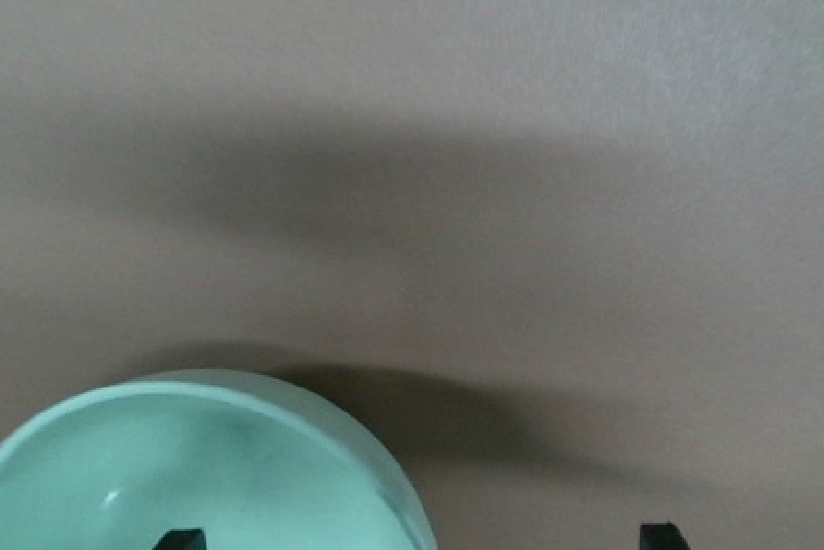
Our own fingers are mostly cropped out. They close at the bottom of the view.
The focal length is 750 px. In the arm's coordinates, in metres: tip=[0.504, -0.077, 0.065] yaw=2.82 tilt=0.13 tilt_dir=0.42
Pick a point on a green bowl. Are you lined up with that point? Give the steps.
Green bowl: pixel (283, 543)
Spot straight below the gripper: (459, 411)
Offset right in the image ≈ -0.059 m
Offset up in the image ≈ -0.045 m
Image right, in the arm's axes = (cos(yaw), sin(yaw)) = (cos(2.82), sin(2.82)) = (-0.949, 0.316)
Image up, in the arm's axes = (-sin(yaw), cos(yaw)) = (-0.316, -0.949)
Move = offset right × image right + offset up × image up = -0.059 × (-0.949, 0.316) + (-0.045) × (-0.316, -0.949) = (0.070, 0.024) m
New position = tip + move = (0.504, -0.077) + (0.070, 0.024) = (0.574, -0.053) m
Length of the move = √(0.070² + 0.024²) = 0.074 m
Lined up (within 0.02 m)? 0.074 ≥ 0.02, so no
